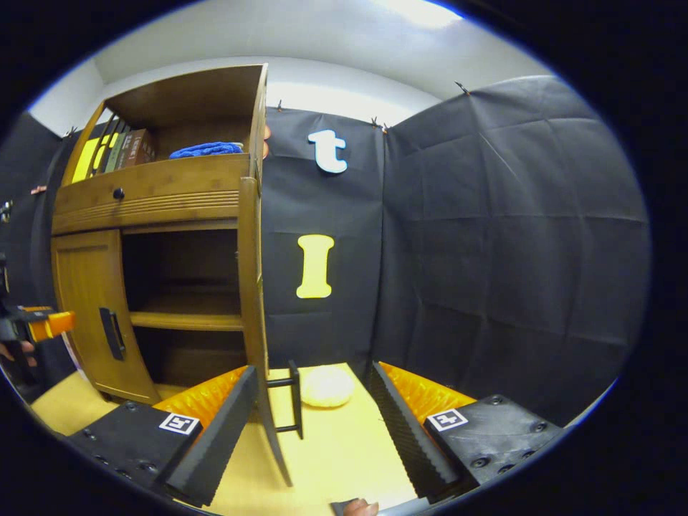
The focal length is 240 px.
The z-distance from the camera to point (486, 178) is 64 cm.
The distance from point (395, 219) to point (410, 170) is 28 cm.
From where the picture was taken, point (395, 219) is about 108 cm away.
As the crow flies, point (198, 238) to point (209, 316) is 40 cm.
